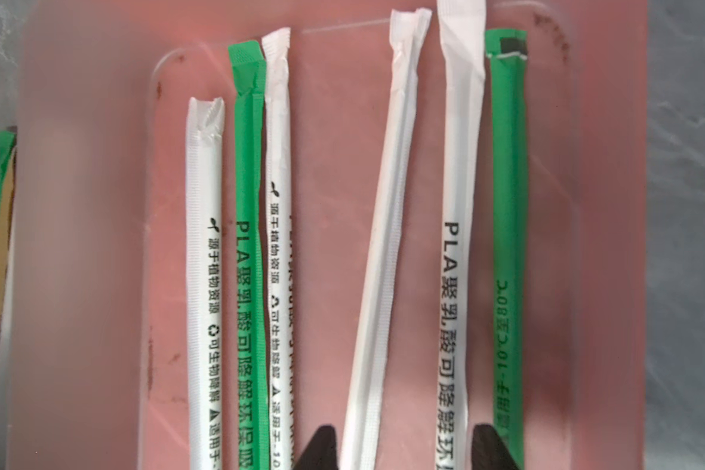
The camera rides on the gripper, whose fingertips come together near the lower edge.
Tell the distance of the fingers tips to the green straw at (247, 58). In metres, please. Answer in JSON.
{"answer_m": 0.135}
